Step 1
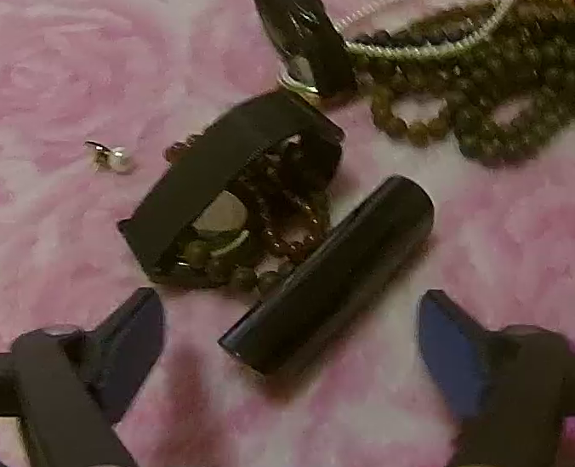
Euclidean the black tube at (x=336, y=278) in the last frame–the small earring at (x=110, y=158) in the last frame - 0.103 meters
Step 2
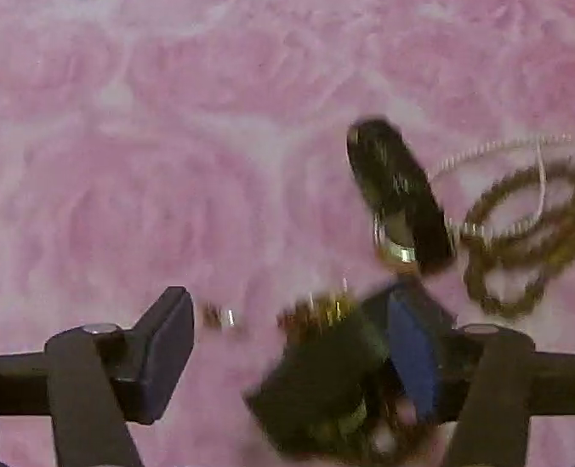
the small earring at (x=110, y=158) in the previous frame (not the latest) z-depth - 0.227 meters
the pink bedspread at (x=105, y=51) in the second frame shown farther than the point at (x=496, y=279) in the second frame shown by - 0.145 meters
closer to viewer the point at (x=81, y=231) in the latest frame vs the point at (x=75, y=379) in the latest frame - the point at (x=75, y=379) in the latest frame
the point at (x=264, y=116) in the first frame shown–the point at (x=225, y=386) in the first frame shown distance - 0.083 meters
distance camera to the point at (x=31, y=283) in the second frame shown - 0.260 meters
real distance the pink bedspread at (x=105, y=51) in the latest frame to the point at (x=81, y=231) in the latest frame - 0.171 meters
